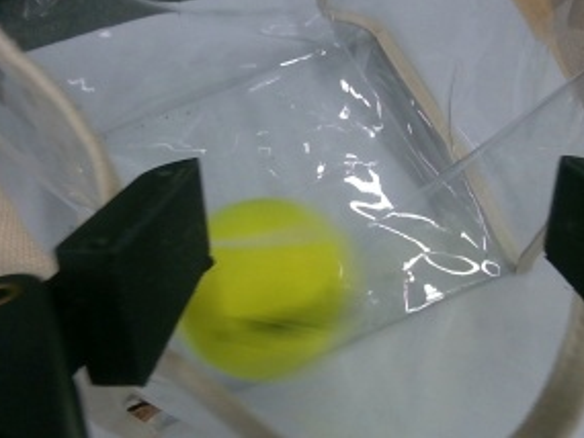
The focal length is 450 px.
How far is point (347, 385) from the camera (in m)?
0.261
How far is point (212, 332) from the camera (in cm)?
26.4
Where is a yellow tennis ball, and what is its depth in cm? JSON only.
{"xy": [263, 316], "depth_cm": 26.9}
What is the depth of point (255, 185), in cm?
30.4
